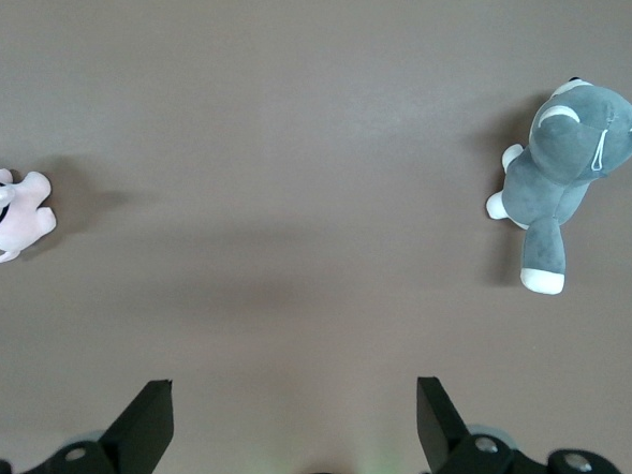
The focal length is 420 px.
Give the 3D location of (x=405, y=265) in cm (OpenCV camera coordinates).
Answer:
(13.9, 4.4, 64.5)

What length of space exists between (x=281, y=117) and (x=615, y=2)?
493mm

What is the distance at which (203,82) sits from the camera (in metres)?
0.607

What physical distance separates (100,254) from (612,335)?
0.827 metres

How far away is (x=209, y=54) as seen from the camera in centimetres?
60.0

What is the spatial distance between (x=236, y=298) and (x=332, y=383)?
211 mm

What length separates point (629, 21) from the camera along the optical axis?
568 mm

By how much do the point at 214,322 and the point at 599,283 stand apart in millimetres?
613

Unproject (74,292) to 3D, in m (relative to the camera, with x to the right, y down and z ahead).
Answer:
(-0.392, 0.090, 0.676)

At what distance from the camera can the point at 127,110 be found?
0.620 metres

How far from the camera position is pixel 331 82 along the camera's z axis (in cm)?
60.0

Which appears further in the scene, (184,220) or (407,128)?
(184,220)

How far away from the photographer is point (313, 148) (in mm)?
618

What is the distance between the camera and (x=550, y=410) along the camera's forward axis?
0.681 meters

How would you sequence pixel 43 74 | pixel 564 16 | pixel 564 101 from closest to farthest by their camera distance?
pixel 564 101 → pixel 564 16 → pixel 43 74

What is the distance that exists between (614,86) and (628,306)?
0.338 meters

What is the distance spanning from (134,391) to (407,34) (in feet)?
2.338

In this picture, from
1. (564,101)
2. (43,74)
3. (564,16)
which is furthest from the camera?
(43,74)

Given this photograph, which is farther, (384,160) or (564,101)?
(384,160)

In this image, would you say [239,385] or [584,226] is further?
[239,385]

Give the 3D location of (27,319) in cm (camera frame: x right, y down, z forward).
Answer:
(-47.7, 13.6, 68.8)

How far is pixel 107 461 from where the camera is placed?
0.341ft

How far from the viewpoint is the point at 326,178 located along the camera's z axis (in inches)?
24.65
